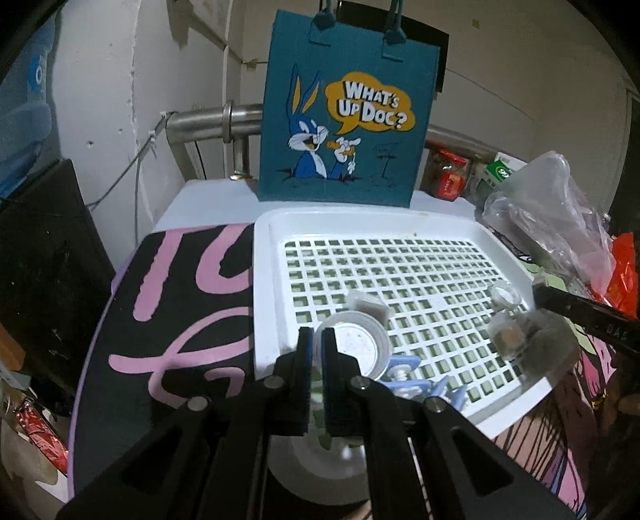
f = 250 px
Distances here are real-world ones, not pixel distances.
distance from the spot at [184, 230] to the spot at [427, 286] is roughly 280 mm
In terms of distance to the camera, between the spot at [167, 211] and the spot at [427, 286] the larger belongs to the spot at [167, 211].
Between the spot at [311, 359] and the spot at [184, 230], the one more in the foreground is the spot at [311, 359].
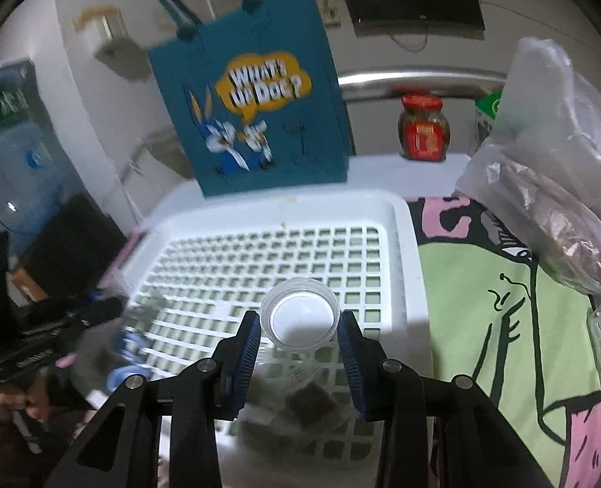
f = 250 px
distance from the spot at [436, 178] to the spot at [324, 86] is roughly 194 mm
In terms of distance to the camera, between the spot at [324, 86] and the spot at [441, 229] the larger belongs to the spot at [324, 86].
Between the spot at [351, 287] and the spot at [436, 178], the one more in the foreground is the spot at [351, 287].
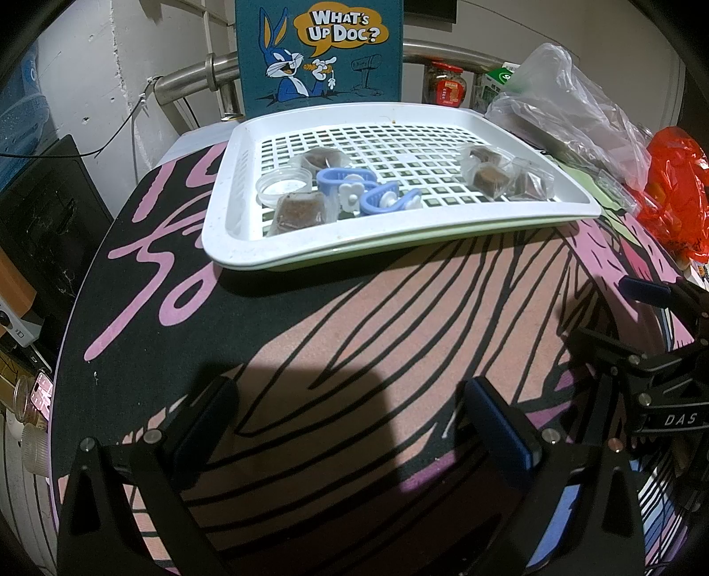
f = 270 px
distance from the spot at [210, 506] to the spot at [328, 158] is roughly 227 mm
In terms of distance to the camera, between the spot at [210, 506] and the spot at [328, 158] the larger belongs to the spot at [328, 158].
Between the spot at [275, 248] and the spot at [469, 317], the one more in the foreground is the spot at [275, 248].
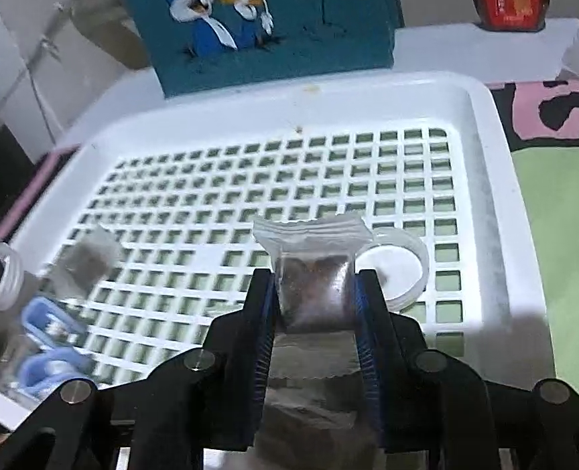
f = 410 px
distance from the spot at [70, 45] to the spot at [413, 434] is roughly 605 mm
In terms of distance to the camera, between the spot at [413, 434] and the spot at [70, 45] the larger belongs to the spot at [70, 45].
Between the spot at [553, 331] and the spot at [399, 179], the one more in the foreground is the spot at [553, 331].
